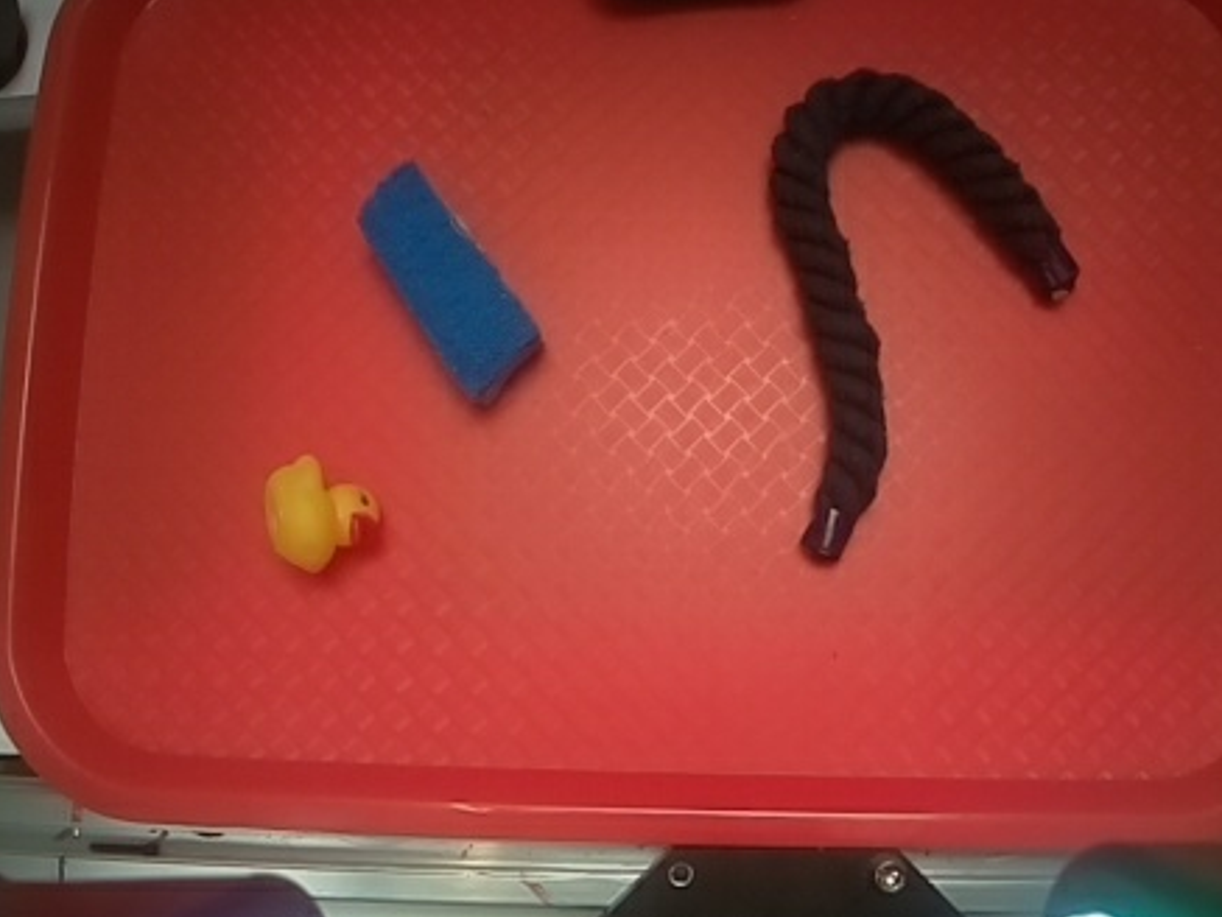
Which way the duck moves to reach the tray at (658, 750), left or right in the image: right.
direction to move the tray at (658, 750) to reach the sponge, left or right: left
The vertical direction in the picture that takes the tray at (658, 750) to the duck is up.
